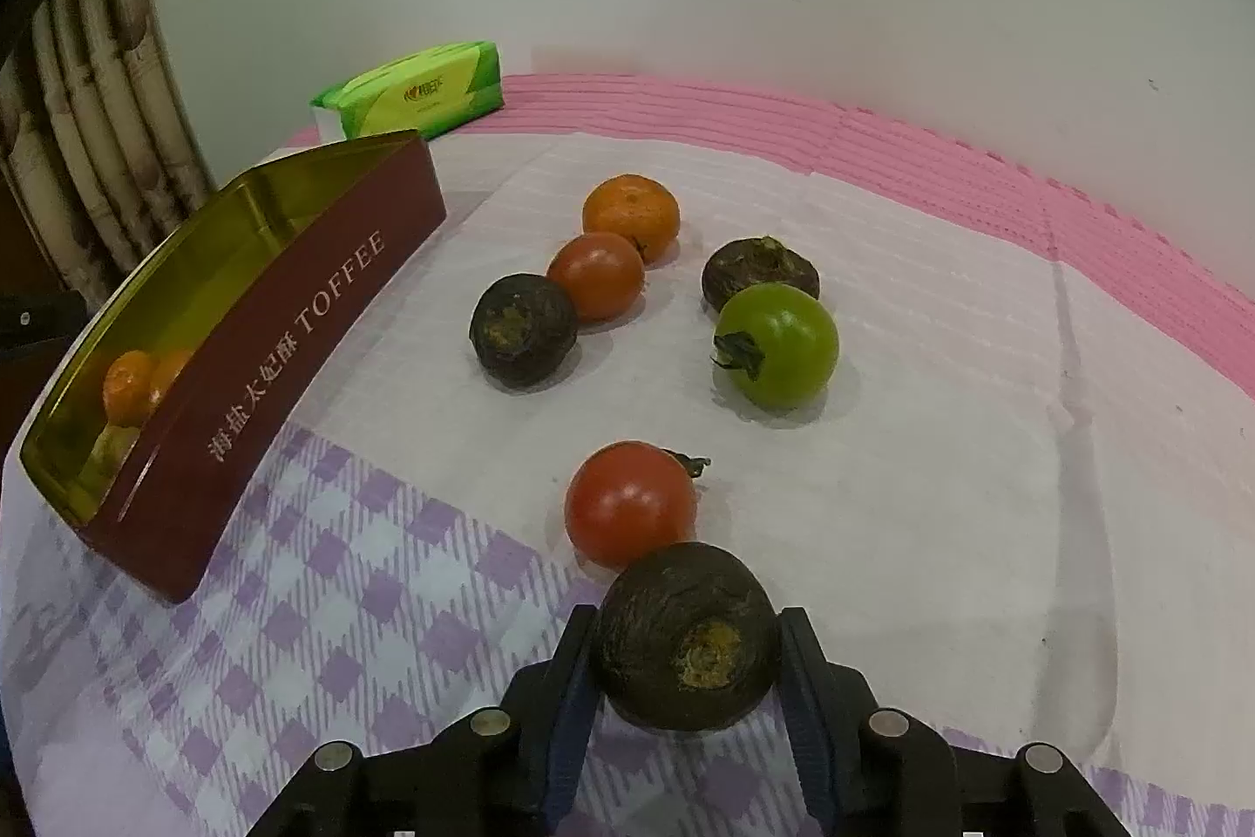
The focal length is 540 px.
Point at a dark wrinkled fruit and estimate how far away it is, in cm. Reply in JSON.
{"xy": [685, 636], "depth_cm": 10.1}
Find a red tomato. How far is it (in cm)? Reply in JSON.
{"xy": [630, 506], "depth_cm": 11.8}
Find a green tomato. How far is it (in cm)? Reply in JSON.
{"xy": [779, 344], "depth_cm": 14.2}
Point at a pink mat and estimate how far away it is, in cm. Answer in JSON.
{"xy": [1091, 231], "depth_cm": 25.1}
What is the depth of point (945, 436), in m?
0.160
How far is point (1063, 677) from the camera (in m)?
0.117
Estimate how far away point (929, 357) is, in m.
0.179
